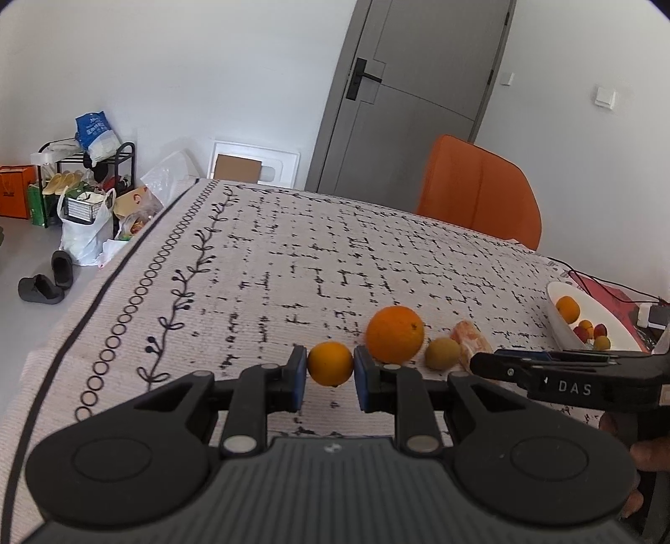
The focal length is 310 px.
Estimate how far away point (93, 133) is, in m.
1.116
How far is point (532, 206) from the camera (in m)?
0.798
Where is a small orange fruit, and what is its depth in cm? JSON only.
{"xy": [394, 335], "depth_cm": 19.7}
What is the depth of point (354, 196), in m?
1.717
